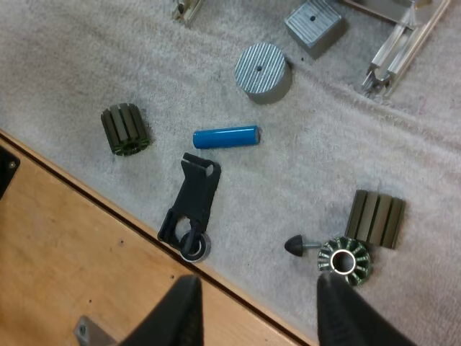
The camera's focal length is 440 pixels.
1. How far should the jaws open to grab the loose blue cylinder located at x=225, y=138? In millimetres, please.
18 millimetres
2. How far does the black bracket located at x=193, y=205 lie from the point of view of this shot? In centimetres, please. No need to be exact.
42 centimetres
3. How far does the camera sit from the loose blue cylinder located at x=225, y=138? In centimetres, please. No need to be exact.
42 centimetres
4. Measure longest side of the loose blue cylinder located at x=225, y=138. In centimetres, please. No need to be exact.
7 centimetres
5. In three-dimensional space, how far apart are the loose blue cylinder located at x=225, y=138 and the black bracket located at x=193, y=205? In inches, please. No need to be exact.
3 inches
